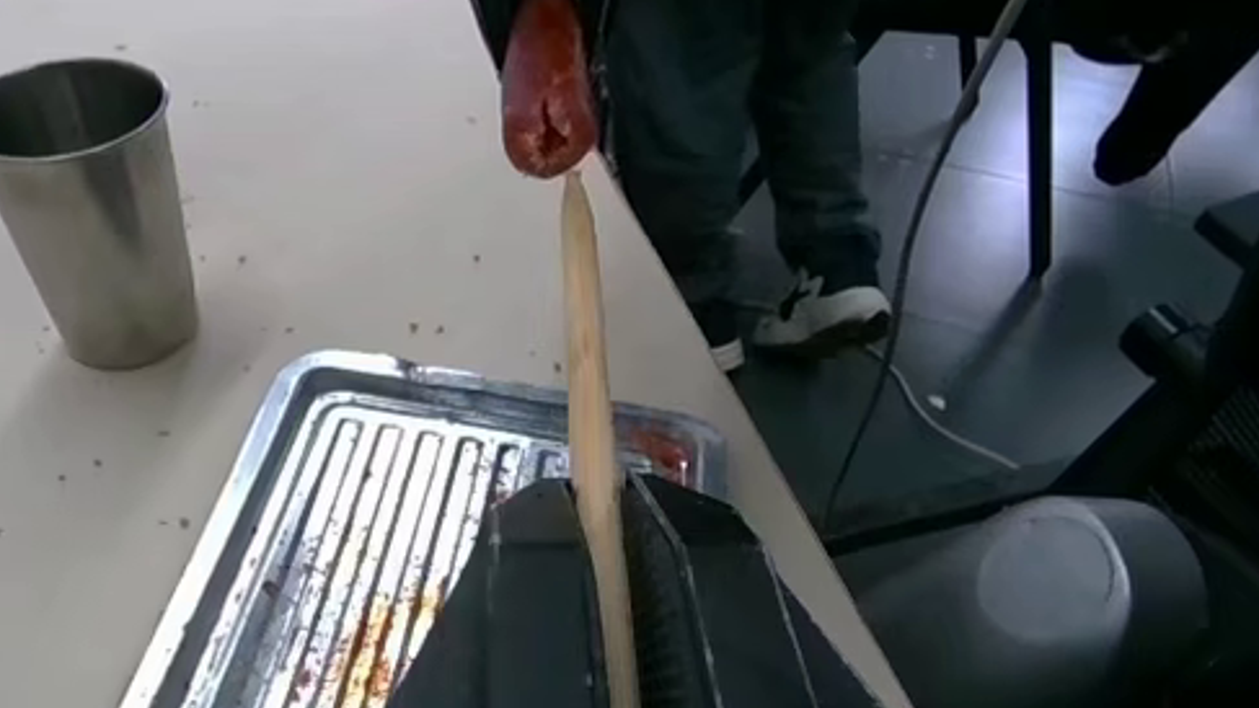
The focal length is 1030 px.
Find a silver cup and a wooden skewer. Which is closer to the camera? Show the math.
Silver cup: at (109, 241), depth ≈ 30.1 cm
Wooden skewer: at (593, 461), depth ≈ 9.9 cm
Depths: 9.9 < 30.1
Closer: wooden skewer
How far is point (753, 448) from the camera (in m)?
0.294
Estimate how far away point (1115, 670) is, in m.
0.391
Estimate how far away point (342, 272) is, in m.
0.367
